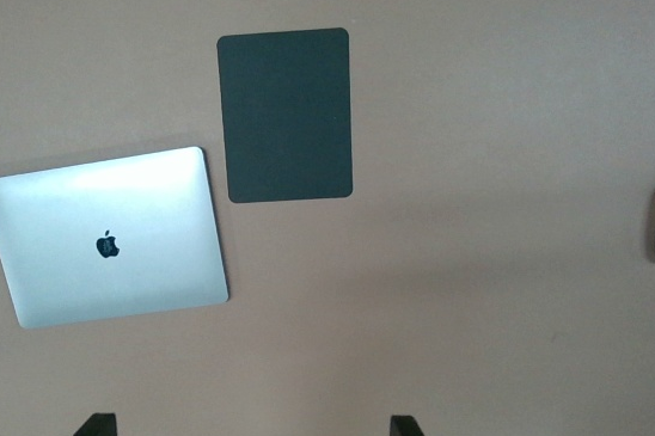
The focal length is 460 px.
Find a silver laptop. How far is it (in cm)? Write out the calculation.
Location: (112, 238)
Opposite edges: (0, 257), (215, 223)
Span in pixels = sqrt((215 - 0)^2 + (257 - 223)^2) = 218 px
Real span ≈ 30.4 cm
Distance from the camera = focal length * real span / span in pixels = 460 * 30.4 / 218 = 64.1 cm
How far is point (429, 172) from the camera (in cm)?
60.5
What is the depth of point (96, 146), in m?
0.60
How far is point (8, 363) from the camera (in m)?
0.67
